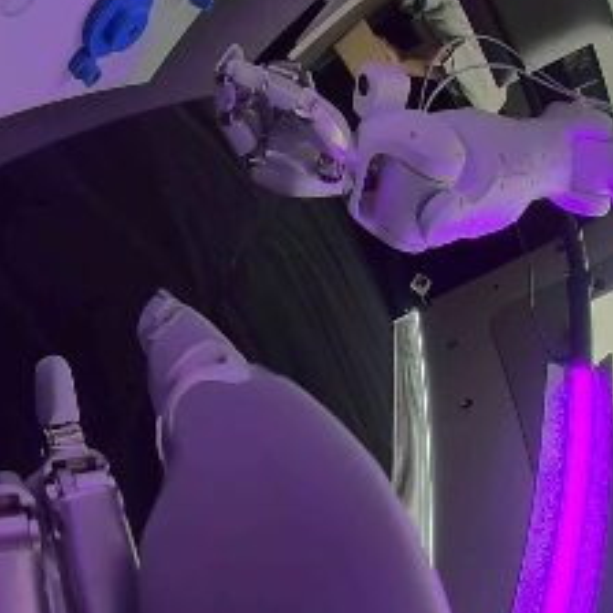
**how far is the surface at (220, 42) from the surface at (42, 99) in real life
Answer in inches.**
About 13 inches, straight-line.

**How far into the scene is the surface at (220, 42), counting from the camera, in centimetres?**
Close to 51 centimetres.

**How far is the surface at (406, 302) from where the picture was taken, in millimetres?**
Estimated at 3337 millimetres.

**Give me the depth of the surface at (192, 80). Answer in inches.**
It's about 22 inches away.

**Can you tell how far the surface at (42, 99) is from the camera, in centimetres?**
I'd estimate 24 centimetres.

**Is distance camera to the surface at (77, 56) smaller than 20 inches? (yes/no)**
Yes.

